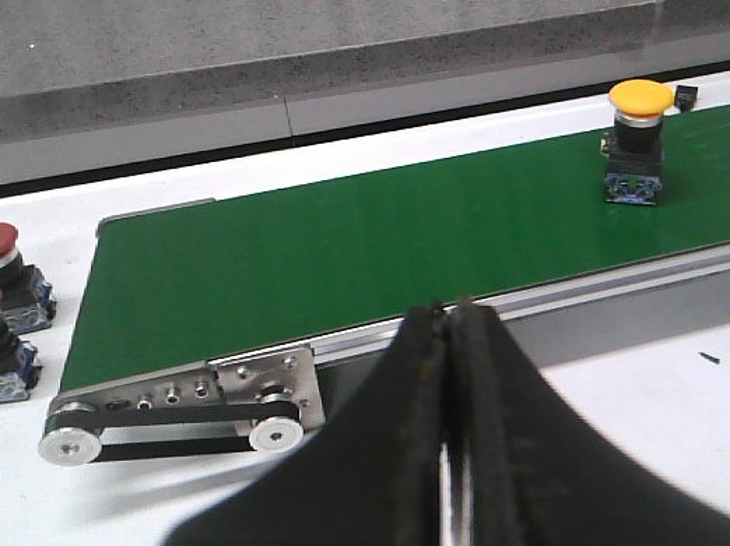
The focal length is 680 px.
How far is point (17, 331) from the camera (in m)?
0.479
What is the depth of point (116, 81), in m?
0.588
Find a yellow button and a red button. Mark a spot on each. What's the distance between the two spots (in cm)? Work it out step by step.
Yellow button: pixel (638, 98), depth ≈ 42.1 cm
Red button: pixel (7, 232), depth ≈ 45.7 cm
Offset across the image ≈ 41.6 cm
Depth offset = 45.7 - 42.1 = 3.6 cm
Total distance = √(offset across the image² + depth offset²) = √(41.6² + 3.6²) = 41.8 cm
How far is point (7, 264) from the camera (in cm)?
45.5
